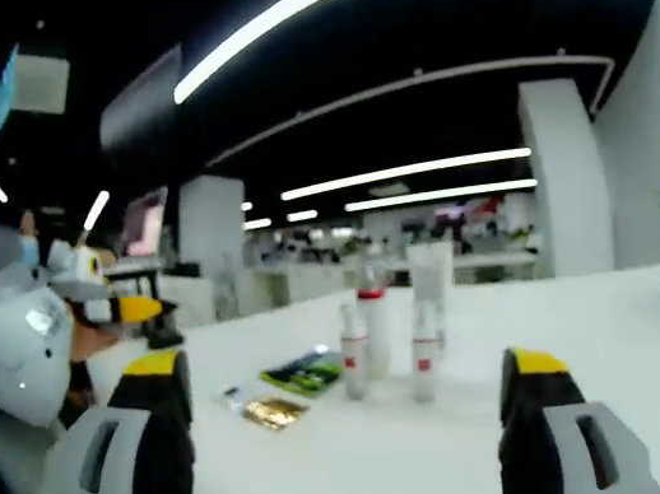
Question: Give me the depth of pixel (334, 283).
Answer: It's about 316.6 centimeters away.

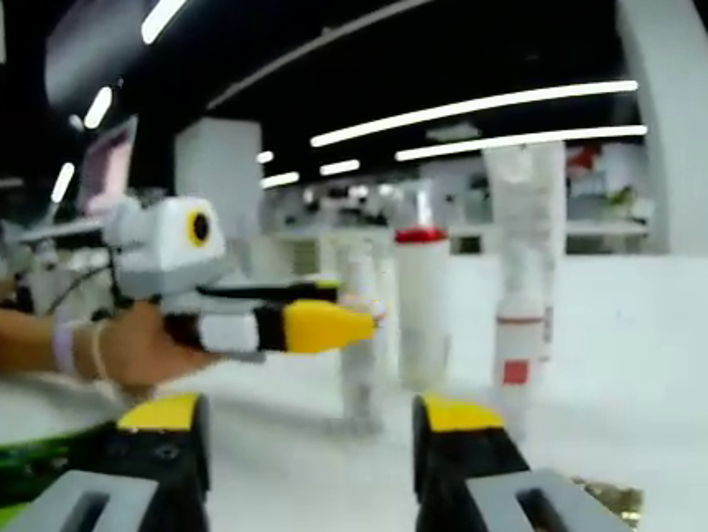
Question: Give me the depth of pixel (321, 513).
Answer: It's about 14.5 centimeters away.

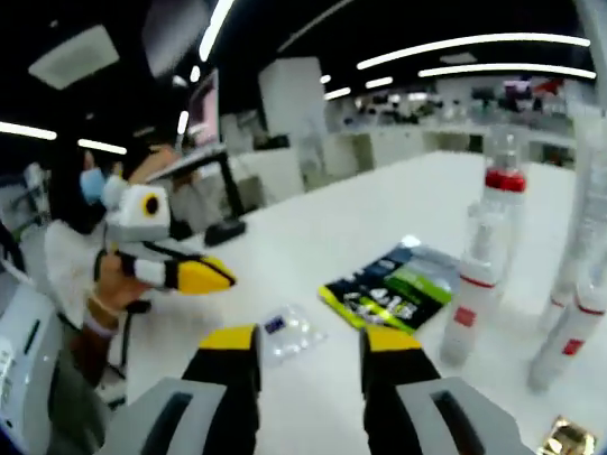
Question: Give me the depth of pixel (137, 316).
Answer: It's about 21.1 centimeters away.

